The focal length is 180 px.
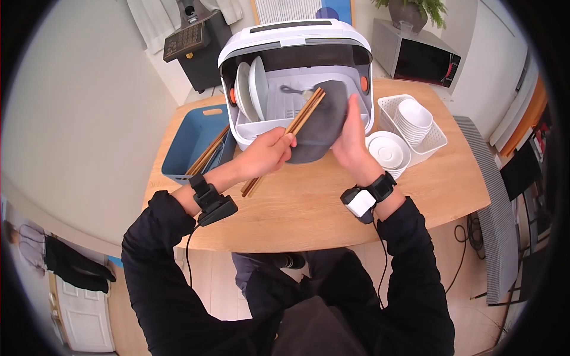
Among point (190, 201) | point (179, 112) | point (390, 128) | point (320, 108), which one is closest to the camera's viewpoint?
point (190, 201)

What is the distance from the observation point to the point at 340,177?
43.7cm

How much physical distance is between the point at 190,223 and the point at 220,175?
8.9 centimetres

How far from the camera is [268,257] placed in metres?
0.726

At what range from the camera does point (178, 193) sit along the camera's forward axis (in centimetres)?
23.8

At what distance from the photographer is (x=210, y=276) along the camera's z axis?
1101 mm

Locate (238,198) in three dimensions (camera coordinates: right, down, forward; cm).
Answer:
(-10.2, 6.3, 45.2)

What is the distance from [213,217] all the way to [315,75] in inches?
20.61

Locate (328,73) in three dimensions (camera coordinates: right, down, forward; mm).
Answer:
(162, -326, 517)

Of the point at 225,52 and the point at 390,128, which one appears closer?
the point at 225,52

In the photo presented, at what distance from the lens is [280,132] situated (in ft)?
0.997

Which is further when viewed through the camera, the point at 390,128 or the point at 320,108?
the point at 390,128

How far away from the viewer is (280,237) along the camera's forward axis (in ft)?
1.270

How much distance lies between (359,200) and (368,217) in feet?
0.127

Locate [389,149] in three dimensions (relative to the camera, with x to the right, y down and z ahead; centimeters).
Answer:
(25.9, -5.6, 36.8)

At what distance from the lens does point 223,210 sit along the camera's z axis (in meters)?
0.289

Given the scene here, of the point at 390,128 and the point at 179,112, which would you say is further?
the point at 179,112

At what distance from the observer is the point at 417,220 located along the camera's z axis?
0.236m

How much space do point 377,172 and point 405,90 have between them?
648 mm

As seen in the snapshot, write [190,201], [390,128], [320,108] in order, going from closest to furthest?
[190,201]
[320,108]
[390,128]

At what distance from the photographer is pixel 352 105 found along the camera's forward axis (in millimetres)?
277

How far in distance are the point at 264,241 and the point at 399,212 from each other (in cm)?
28.6

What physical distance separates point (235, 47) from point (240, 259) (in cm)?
70.5
